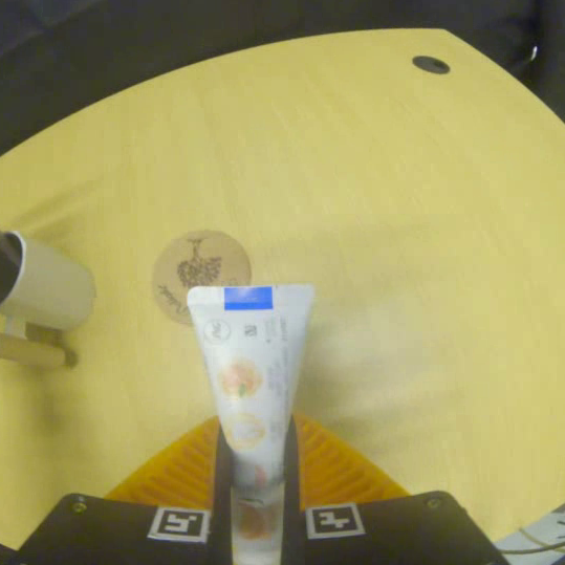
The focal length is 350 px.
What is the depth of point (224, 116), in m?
0.395
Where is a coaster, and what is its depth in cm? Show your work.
Location: (205, 260)
Edges: (155, 300), (238, 242)
Size in pixels = sqrt((238 - 155)^2 + (300 - 242)^2) = 101 px
True size: about 10.1 cm
Distance = focal length * true size / size in pixels = 350 * 10.1 / 101 = 35.0 cm
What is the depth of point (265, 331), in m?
0.108
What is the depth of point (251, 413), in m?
0.115
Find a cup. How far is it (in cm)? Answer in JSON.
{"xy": [33, 286], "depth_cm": 25.4}
